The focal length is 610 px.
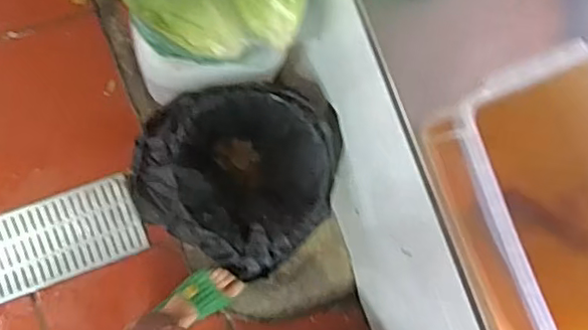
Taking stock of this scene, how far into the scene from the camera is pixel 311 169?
3.948ft

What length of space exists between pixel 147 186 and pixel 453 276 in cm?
59.9

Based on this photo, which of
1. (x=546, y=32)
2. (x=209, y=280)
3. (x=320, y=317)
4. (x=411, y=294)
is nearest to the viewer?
(x=546, y=32)

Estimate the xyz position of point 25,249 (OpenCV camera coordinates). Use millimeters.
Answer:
(-668, 209, 1512)

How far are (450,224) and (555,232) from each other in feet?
0.521

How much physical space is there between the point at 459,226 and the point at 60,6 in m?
1.190

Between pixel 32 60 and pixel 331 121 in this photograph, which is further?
pixel 32 60

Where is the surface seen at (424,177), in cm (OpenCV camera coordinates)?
(19.1, 1.8, 88.9)

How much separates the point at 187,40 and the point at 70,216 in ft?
2.474

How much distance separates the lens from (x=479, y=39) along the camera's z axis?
96.3cm

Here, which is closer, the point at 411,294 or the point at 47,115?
the point at 411,294

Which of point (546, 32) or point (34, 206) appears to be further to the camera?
point (34, 206)

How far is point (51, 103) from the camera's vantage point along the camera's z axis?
1.576 m

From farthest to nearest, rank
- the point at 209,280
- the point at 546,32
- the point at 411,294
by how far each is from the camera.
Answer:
the point at 209,280 → the point at 411,294 → the point at 546,32

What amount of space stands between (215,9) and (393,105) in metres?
0.311

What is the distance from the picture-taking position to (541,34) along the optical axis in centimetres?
105.7

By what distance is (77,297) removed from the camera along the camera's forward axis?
1.541 metres

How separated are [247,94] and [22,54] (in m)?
0.690

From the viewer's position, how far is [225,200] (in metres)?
1.347

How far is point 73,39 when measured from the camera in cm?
156.7

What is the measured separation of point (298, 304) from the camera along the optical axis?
157.8cm

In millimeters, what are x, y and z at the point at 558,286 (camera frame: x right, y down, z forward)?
(388, 178, 890)

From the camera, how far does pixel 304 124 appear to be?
1.205 meters
